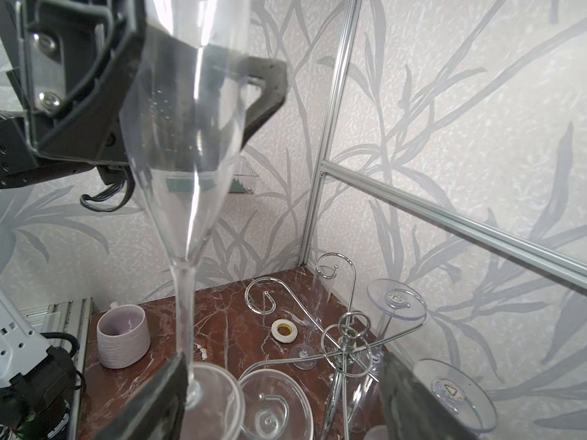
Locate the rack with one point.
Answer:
(350,339)

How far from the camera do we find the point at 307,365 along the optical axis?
0.62 meters

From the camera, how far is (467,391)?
25.2cm

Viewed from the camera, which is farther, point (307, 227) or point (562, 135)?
point (307, 227)

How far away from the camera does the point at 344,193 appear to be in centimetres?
86.7

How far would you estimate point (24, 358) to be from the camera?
1.104ft

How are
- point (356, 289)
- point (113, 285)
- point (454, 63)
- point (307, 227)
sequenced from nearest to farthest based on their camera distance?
1. point (454, 63)
2. point (113, 285)
3. point (356, 289)
4. point (307, 227)

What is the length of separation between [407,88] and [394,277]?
1.575ft

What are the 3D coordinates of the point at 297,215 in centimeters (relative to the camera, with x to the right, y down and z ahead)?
(1.2, -1.4, 97.7)

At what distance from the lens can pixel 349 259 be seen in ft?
2.86

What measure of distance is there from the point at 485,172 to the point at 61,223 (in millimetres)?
972

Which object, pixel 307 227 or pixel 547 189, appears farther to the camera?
pixel 307 227

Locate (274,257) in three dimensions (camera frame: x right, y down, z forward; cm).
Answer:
(-7.8, 14.2, 99.7)

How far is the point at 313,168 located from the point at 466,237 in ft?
1.71

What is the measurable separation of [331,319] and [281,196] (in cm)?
42.2

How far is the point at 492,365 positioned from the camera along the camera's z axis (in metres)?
0.56

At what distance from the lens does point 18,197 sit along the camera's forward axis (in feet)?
1.68

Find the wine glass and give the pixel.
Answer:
(181, 152)

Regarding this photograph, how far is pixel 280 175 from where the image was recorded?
86.5 cm
